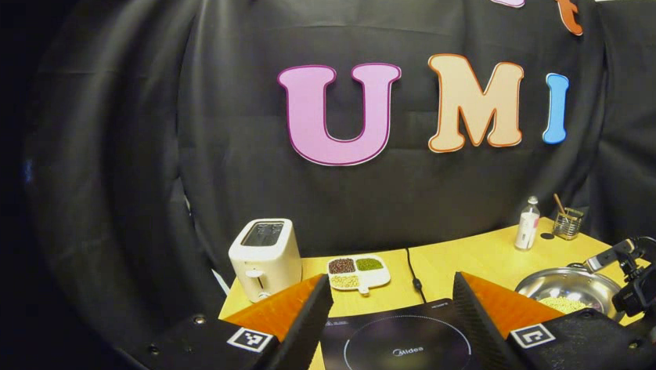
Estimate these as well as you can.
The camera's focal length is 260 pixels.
The distance between the lens and the spot at (586,130) is 55.5 cm.
In camera coordinates, the spot at (477,110) has a depth of 55.5 cm.
From the viewpoint of this photo, the spot at (288,235) is 57.1 cm away.
The spot at (316,222) lies at roughly 68.6 cm from the camera.
The camera is separated from the spot at (573,182) by 64.7 cm.
Along the camera's viewing axis, the spot at (387,104) is 57.0 cm out.
The depth at the spot at (310,226) is 69.1 cm.
